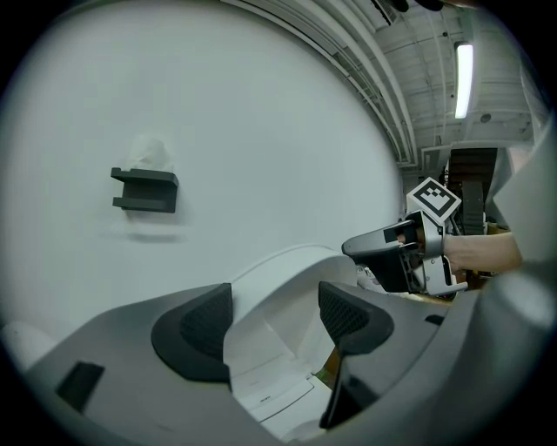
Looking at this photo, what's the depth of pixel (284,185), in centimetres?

Approximately 55.3 cm.

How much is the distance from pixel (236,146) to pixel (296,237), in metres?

Approximately 0.456 m.

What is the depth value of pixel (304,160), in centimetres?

Approximately 61.5 cm.

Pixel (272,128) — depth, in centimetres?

Approximately 50.9 cm.

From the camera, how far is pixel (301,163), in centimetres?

Approximately 60.6 cm.

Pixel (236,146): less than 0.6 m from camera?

Yes.

